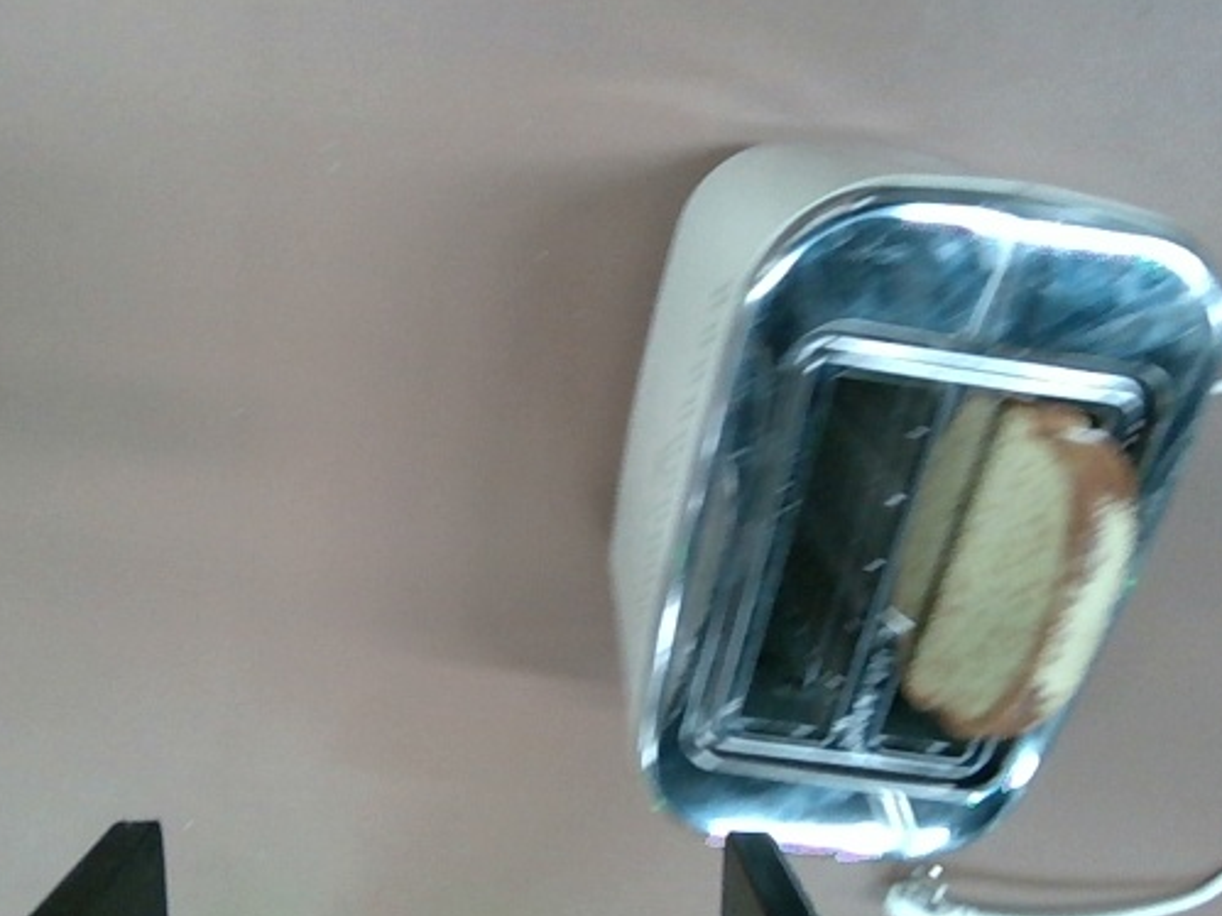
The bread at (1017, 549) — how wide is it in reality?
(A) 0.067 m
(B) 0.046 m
A
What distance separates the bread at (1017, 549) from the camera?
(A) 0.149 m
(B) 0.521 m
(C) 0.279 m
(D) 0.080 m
C
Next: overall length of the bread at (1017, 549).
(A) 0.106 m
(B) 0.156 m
A
